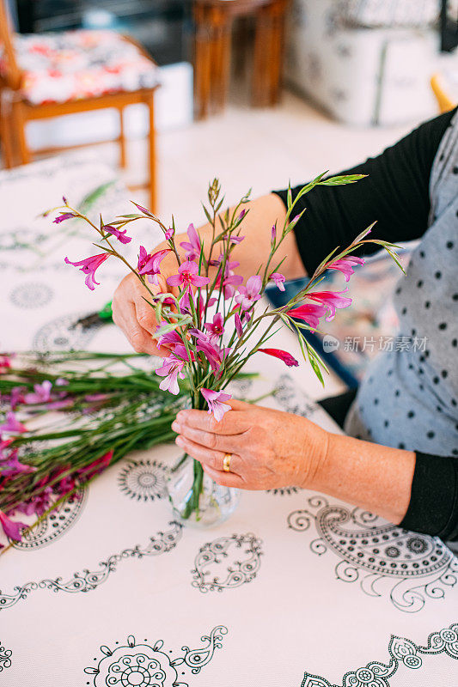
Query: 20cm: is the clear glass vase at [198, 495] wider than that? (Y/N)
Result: N
